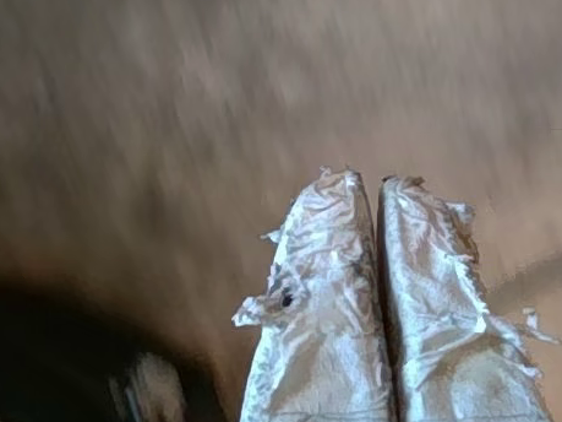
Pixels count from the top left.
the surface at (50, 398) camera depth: 39.0 cm.
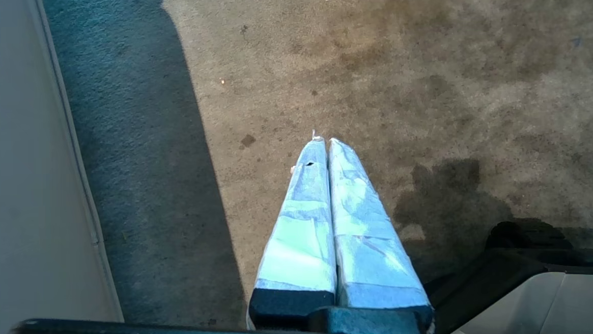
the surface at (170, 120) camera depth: 57.4 cm.
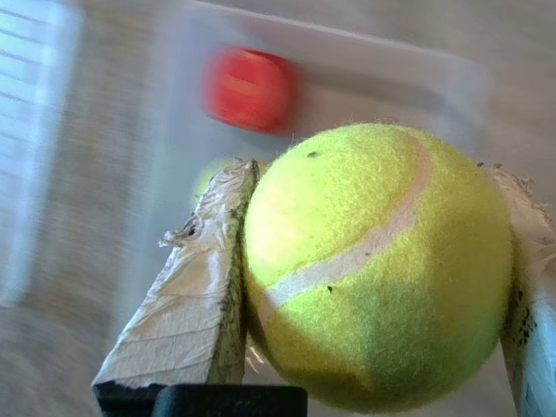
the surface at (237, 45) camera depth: 34.8 cm.
